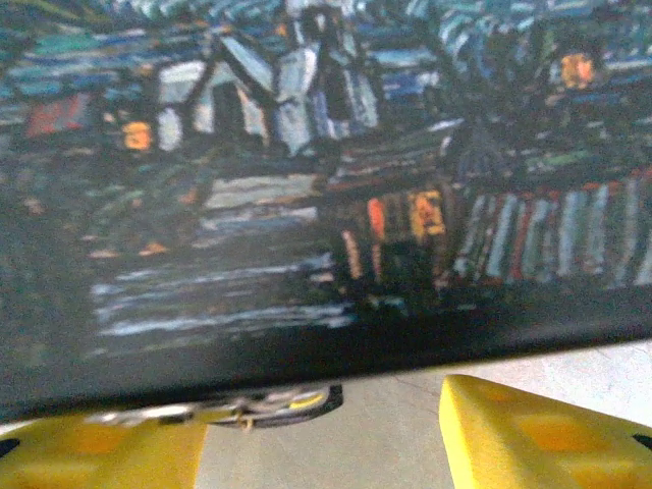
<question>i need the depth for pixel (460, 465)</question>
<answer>8.3 centimeters.</answer>
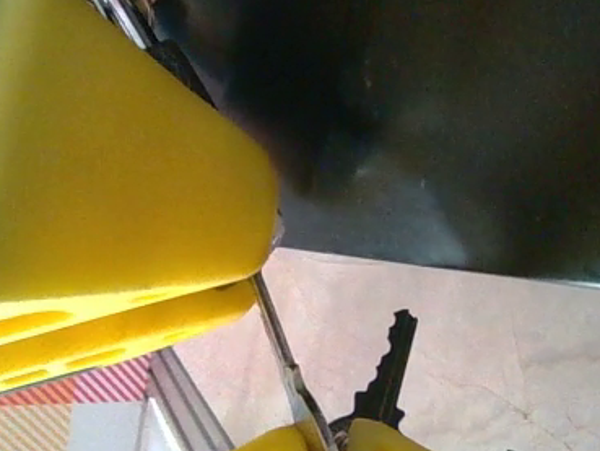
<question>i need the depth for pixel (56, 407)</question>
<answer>66.0 centimeters.</answer>
